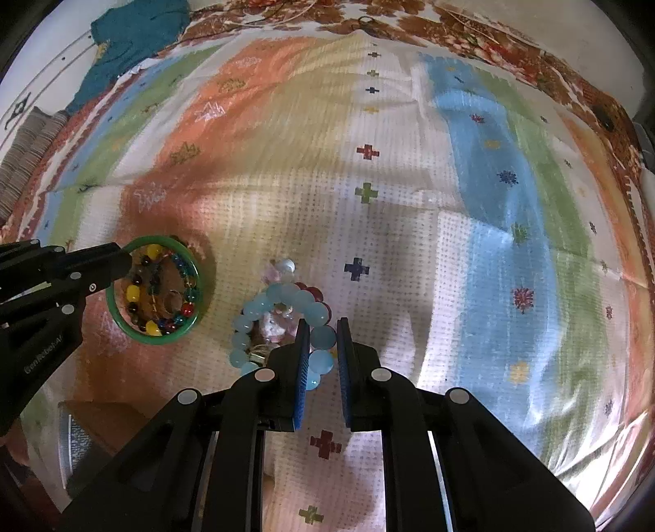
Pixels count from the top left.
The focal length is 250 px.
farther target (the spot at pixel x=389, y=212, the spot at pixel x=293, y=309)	the spot at pixel x=389, y=212
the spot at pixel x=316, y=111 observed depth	22.6 cm
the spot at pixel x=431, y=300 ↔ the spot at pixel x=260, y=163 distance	17.0 cm
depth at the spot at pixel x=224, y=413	5.8 cm
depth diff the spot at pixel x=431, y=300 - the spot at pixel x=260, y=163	-3.8 cm
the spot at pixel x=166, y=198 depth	18.2 cm
